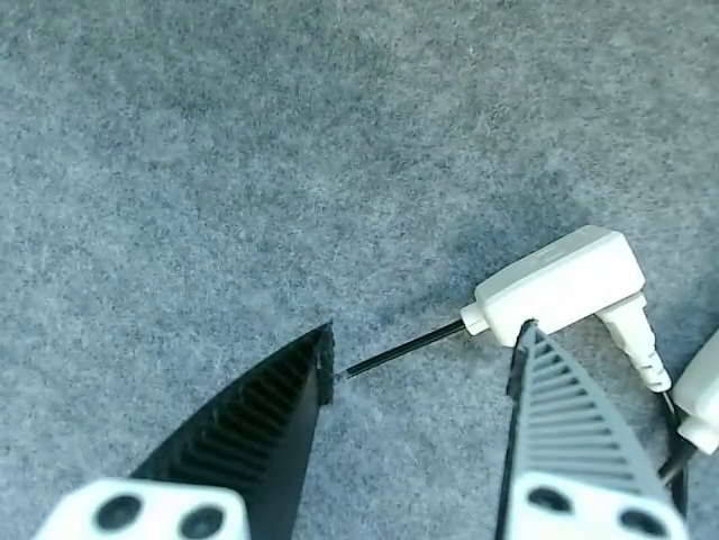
**Question:** Give the depth of the adapter at (556,287) relative to the camera. Round it.
**Answer:** approximately 17 cm

**Question:** Depth of the surface at (649,433) from the viewer? Round it.
**Answer:** approximately 19 cm

**Question:** For this image, determine the depth of the surface at (360,374). Round it.
**Answer:** approximately 21 cm

